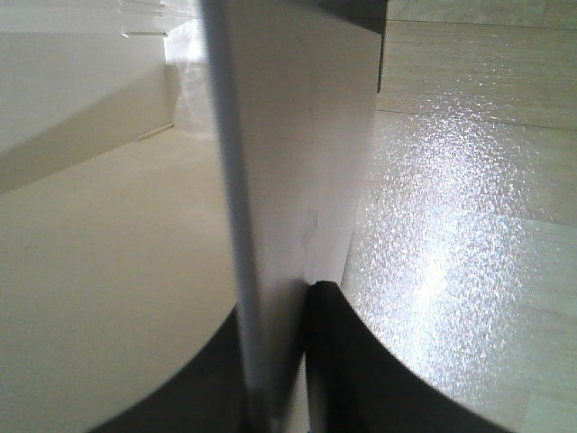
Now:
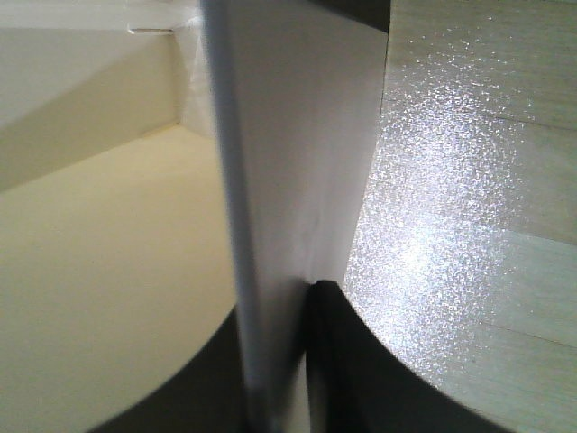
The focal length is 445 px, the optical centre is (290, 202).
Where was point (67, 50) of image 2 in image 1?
[157, 88]
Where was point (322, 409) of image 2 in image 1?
on the gripper
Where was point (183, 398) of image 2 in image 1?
on the gripper
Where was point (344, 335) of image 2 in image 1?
on the gripper
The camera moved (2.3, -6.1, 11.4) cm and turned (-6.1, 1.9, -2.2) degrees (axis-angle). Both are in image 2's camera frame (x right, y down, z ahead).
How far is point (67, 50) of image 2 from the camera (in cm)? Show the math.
In image 1: (157, 88)
Lens distortion: small
Corrected for the turn = (157, 88) rotated by (6.1, -1.9, 2.2) degrees = (141, 29)
Shift in x = 141 - 67 = 74 px
Pixels from centre = 141 - 290 = -149 px
Depth = (focal length * move right - pixels from centre * move ahead) / shift = (445 * 2.3 - (-149) * 11.4) / 74 = (1023.5 - (-1698.6)) / 74 = 2722.1 / 74 = 36.8 cm
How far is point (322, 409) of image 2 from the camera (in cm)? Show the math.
In image 1: it moves with the camera, so can't triangulate
Depth by eye ≈ 9.3 cm
